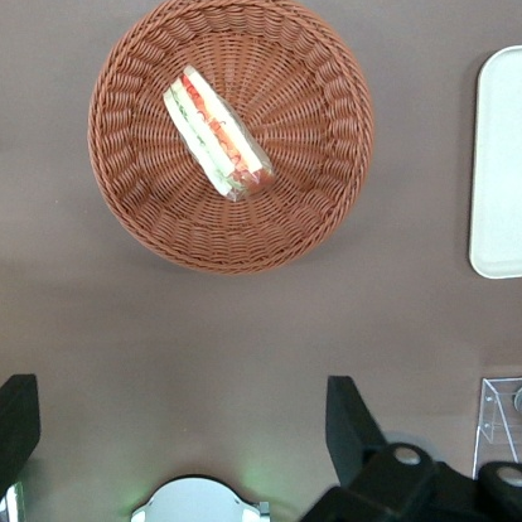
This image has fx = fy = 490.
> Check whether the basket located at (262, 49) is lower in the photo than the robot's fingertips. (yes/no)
No
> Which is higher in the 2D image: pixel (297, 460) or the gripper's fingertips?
The gripper's fingertips
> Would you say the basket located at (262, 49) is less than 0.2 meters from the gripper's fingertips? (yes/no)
No
